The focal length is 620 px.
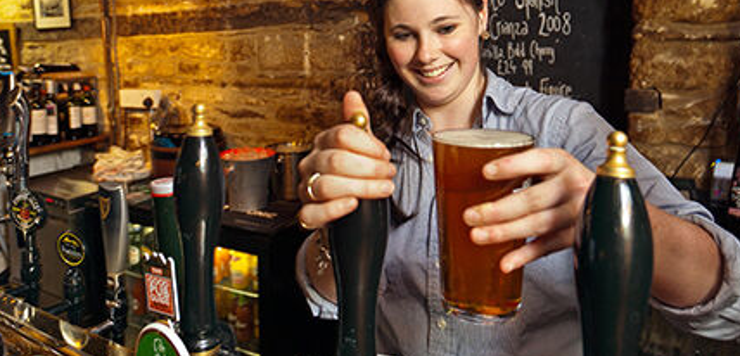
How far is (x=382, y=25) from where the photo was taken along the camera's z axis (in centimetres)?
144

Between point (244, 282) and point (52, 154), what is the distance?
2.27 metres

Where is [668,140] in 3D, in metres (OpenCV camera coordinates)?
(1.32, -0.16, 2.77)

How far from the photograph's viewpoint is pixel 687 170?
2745 millimetres

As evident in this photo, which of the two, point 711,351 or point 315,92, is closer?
point 711,351

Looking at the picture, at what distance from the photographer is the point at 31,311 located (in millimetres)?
1205

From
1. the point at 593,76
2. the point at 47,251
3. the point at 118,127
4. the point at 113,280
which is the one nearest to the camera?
the point at 113,280

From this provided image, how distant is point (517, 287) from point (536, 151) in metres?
0.18

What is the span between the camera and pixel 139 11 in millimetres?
4314

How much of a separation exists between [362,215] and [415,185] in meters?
0.79

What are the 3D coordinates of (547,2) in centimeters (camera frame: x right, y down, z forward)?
(92, -91, 324)

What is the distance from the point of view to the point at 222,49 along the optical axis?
13.0ft

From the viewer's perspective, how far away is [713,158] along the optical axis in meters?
2.70

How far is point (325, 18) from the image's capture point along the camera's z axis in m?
3.54

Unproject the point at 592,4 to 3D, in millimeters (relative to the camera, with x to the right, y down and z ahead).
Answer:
(1108, -868, 3120)

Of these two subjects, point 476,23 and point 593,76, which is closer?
point 476,23

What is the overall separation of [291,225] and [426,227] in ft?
3.83

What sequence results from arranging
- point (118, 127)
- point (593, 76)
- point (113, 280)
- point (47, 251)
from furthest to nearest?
1. point (118, 127)
2. point (593, 76)
3. point (47, 251)
4. point (113, 280)

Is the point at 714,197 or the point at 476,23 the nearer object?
the point at 476,23

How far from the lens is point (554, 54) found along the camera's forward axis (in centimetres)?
327

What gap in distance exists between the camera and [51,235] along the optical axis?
248cm

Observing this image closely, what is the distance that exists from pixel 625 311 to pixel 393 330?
98 centimetres

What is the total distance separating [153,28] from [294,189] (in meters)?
2.09
